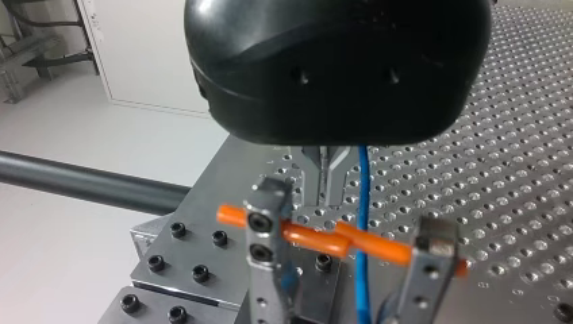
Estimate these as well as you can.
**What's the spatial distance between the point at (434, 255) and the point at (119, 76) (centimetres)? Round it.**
185

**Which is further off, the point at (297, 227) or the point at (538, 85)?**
point at (538, 85)

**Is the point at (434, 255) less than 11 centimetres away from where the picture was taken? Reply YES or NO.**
YES

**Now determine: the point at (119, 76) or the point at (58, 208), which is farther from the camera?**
point at (119, 76)

